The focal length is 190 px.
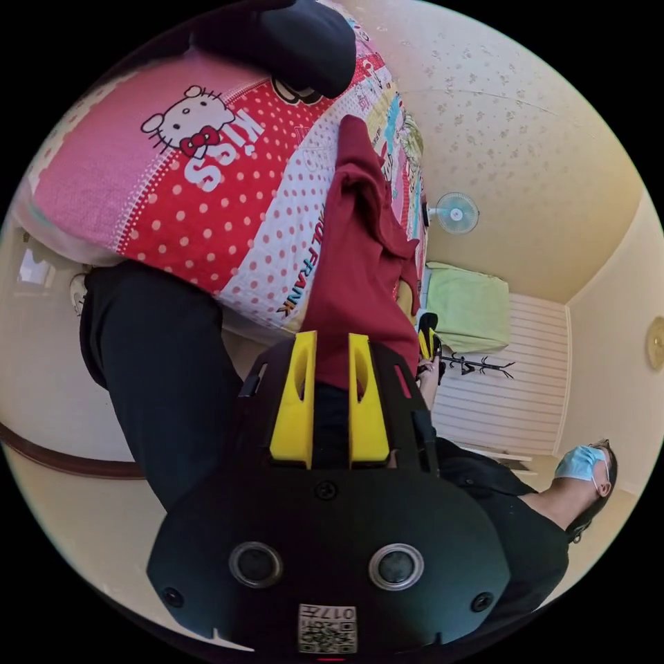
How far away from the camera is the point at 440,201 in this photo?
4.287 ft

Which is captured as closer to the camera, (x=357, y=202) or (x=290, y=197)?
(x=290, y=197)

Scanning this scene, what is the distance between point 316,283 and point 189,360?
0.196m

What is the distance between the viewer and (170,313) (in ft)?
0.472

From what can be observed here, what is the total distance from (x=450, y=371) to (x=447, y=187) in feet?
7.201

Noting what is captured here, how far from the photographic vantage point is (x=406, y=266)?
771 mm

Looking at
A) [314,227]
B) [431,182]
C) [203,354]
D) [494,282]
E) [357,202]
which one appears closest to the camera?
[203,354]

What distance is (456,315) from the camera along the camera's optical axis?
7.102 ft

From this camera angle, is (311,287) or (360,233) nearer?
(311,287)

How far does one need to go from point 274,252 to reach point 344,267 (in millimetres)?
154

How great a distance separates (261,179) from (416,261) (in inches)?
50.88

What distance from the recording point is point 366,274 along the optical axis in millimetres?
401

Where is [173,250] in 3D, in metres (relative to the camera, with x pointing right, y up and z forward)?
(-0.137, 0.075, 0.123)

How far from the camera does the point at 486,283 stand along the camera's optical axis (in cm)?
210.3

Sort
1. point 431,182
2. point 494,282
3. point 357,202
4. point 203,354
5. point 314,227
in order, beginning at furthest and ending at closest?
point 494,282 > point 431,182 > point 357,202 > point 314,227 > point 203,354

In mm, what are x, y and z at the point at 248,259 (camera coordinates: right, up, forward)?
(-87, 80, 179)

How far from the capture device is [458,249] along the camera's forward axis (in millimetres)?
1981

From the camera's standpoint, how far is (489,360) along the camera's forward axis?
2157 millimetres

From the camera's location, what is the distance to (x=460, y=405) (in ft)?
7.407

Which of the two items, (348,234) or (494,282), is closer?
(348,234)

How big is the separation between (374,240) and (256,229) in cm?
34.3

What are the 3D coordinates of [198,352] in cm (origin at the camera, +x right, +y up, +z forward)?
(-13.7, -1.4, 16.9)

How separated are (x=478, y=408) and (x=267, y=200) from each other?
3051 mm
